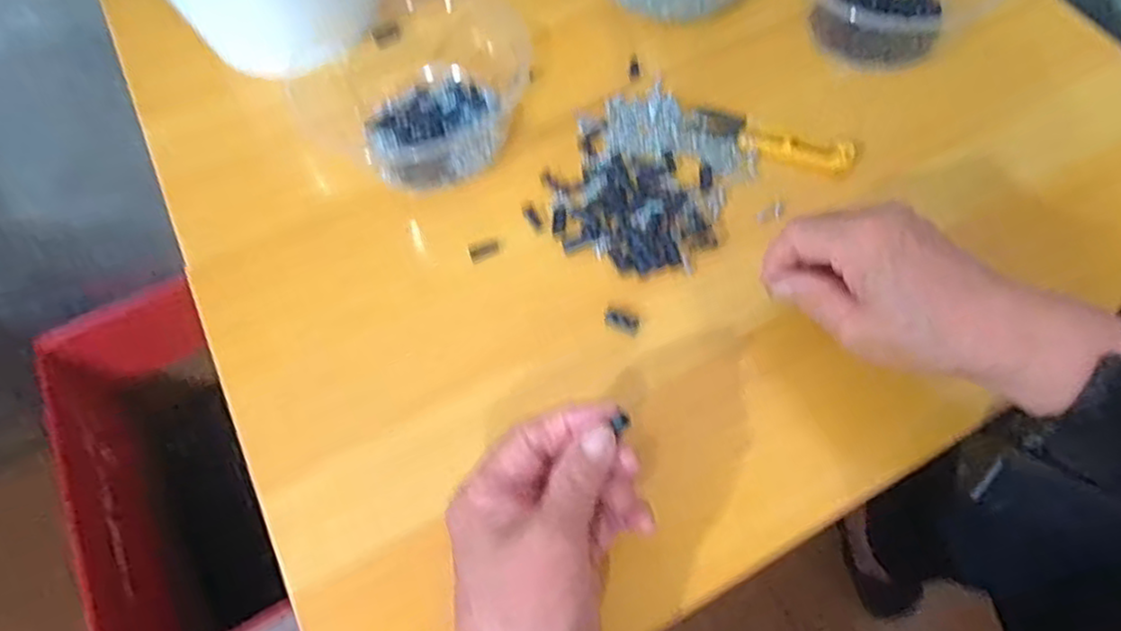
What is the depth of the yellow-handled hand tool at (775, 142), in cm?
43.7
